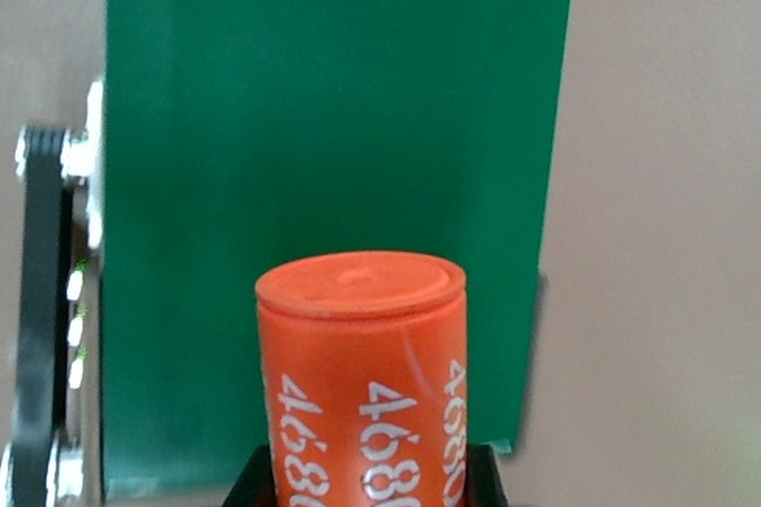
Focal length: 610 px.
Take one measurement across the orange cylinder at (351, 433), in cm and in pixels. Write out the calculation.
Physical size ≈ 4.2 cm
Edges: (269, 434), (465, 433)
Apparent size = sqrt((465 - 269)^2 + (434 - 433)^2) = 196 px
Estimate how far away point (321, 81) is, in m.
0.19
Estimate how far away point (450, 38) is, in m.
0.20
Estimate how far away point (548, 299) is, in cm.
31.9
